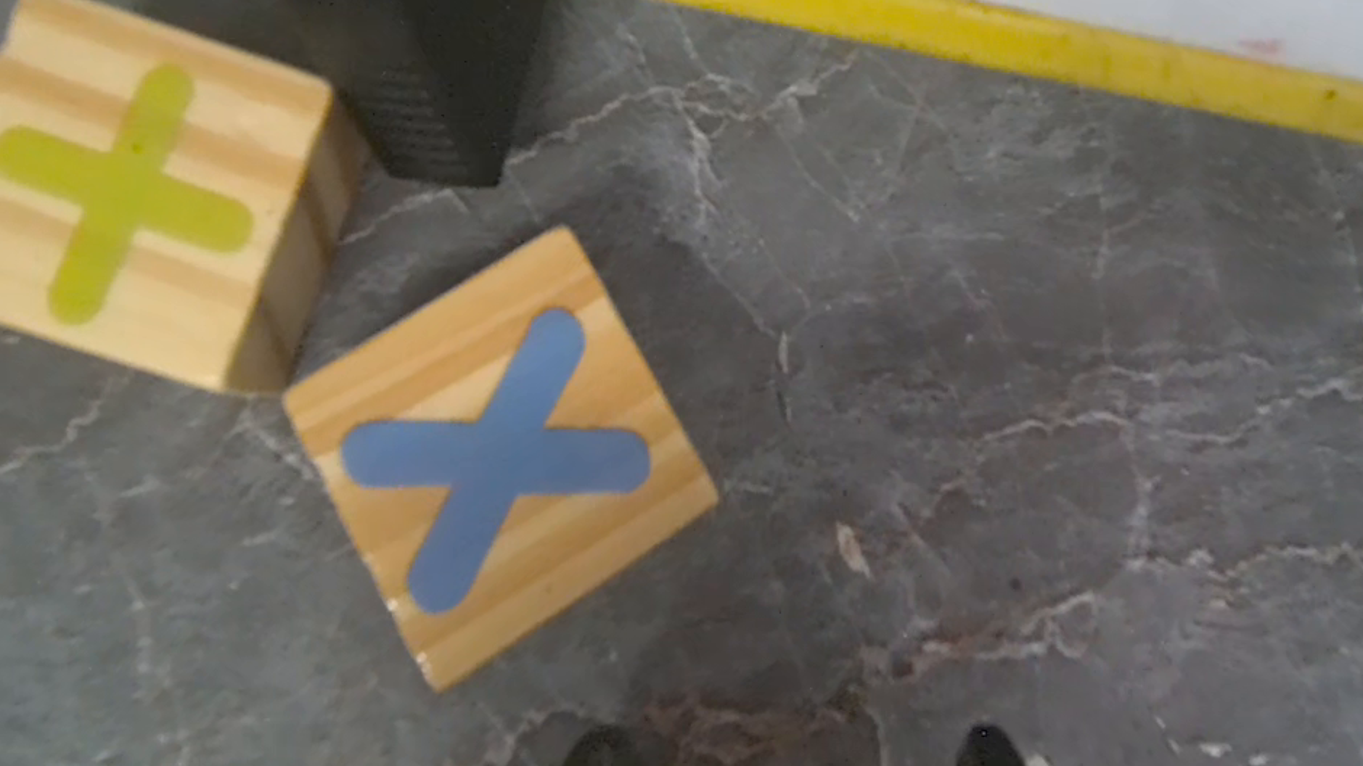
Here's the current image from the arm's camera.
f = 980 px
Input: Does the light-wood letter block seen at (497, 441) have a width larger than 0.04 m?
Output: No
